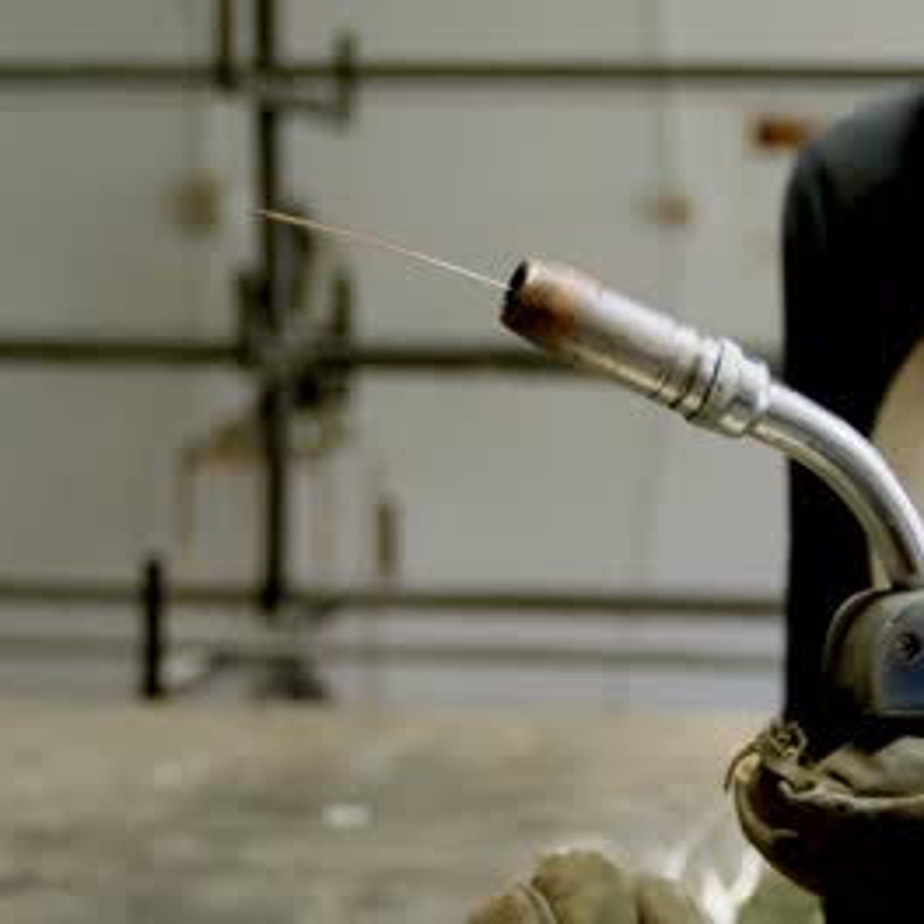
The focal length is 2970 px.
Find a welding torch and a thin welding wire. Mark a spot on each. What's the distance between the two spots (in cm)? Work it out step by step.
Welding torch: pixel (873, 631), depth ≈ 100.8 cm
Thin welding wire: pixel (386, 246), depth ≈ 104.6 cm
Difference across the image ≈ 21.5 cm
Depth difference = 104.6 - 100.8 = 3.8 cm
Total distance = √(difference across the image² + depth difference²) = √(21.5² + 3.8²) = 21.8 cm
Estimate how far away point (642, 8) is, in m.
3.902
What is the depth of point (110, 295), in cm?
406.1
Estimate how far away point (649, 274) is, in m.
3.930
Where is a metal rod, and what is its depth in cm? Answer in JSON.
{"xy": [152, 631], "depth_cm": 297.3}
